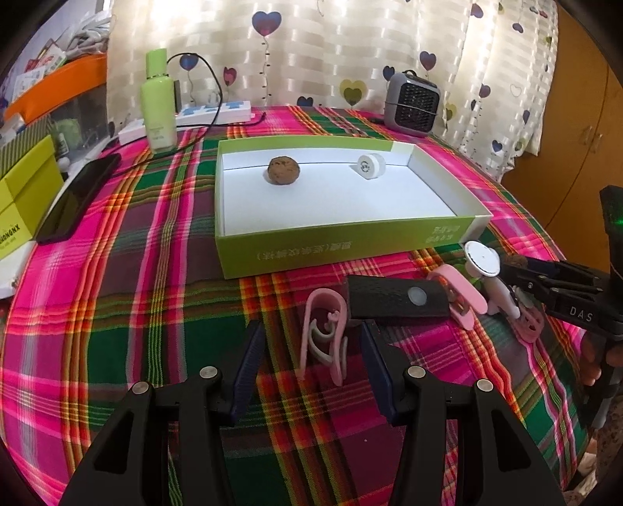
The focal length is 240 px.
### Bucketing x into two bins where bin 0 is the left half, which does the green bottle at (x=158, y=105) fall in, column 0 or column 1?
Column 0

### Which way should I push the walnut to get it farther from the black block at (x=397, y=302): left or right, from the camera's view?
Left

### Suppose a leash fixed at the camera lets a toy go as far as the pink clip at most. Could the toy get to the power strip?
No

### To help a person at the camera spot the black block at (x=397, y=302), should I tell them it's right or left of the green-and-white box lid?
Right

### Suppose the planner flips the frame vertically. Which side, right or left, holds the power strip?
Left

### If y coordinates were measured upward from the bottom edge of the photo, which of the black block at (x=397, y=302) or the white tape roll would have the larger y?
The white tape roll

